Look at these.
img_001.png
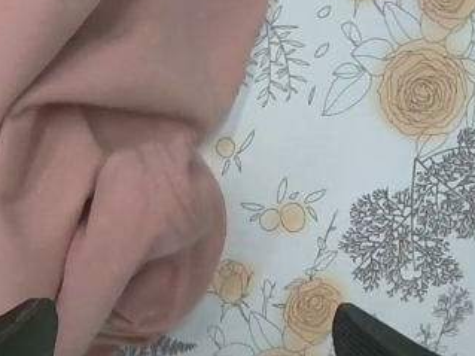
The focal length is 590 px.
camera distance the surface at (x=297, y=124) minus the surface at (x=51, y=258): 7 cm
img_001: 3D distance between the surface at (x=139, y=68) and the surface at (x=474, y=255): 17 cm
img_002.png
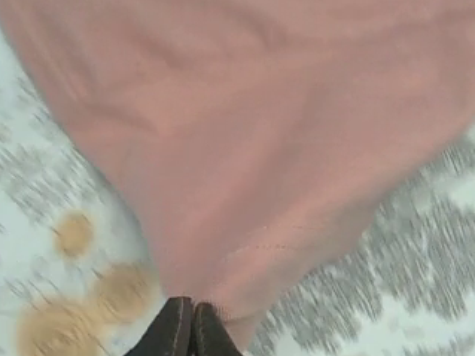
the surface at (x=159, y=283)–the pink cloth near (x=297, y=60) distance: 13 cm
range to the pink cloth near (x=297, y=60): 29 cm
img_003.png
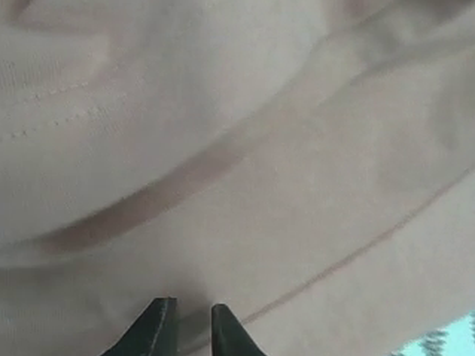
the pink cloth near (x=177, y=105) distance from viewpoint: 12 cm
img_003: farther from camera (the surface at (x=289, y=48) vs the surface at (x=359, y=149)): The surface at (x=359, y=149)
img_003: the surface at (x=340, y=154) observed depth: 15 cm
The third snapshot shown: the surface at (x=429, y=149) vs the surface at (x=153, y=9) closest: The surface at (x=153, y=9)
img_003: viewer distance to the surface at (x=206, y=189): 15 cm
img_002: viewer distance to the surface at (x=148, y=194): 28 cm
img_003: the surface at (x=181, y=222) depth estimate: 15 cm
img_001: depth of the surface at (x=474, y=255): 27 cm
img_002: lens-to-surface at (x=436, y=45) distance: 29 cm
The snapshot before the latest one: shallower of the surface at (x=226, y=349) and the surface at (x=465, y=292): The surface at (x=226, y=349)
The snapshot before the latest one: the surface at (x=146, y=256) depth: 29 cm
